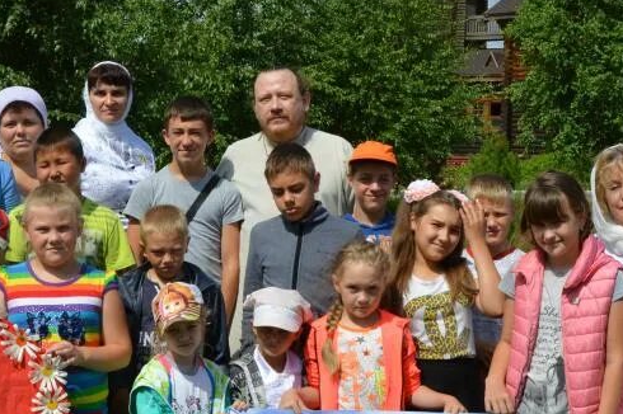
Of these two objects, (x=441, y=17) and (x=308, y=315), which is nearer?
(x=308, y=315)

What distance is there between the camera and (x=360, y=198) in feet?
16.6

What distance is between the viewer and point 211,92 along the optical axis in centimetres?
2081

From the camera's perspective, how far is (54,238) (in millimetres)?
4242

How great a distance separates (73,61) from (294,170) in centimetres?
1539

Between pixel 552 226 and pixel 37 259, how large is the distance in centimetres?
189

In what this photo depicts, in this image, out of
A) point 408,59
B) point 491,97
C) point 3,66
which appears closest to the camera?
point 3,66

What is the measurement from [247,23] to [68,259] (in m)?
18.4

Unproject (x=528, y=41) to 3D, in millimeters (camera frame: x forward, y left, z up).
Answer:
(31995, -5926, 4548)

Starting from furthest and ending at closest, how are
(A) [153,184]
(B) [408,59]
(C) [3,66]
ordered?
(B) [408,59], (C) [3,66], (A) [153,184]

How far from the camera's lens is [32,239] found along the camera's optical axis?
14.0 feet

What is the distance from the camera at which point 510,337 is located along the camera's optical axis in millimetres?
4263

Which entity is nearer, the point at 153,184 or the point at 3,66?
the point at 153,184

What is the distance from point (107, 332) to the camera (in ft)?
14.1

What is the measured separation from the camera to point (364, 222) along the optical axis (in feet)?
16.7

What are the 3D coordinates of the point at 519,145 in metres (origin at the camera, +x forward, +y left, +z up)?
(41.00, -7.25, 2.17)

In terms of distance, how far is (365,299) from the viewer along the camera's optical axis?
13.9 ft

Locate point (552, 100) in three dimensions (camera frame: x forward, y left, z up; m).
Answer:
(31.97, -6.56, 2.90)

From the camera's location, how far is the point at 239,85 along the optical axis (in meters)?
21.7

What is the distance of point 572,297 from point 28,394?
6.41 feet

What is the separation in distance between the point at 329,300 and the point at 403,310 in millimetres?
382

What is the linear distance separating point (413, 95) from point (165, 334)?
76.7 feet

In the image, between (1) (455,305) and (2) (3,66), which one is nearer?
(1) (455,305)
